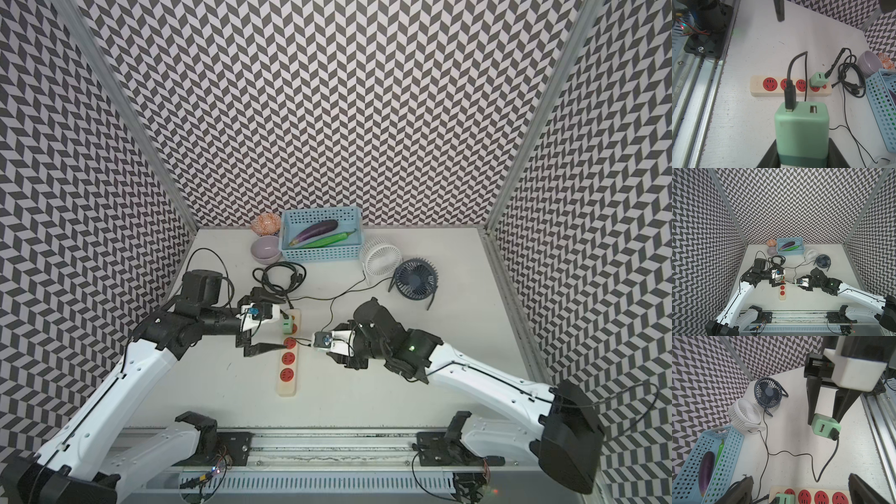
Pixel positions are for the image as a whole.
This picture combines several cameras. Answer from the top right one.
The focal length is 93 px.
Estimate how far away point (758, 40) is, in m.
0.321
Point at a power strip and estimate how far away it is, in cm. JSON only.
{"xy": [779, 93], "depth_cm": 25.8}
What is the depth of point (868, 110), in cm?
38.7
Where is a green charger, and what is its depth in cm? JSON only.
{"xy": [802, 128], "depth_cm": 6.5}
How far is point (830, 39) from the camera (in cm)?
48.9
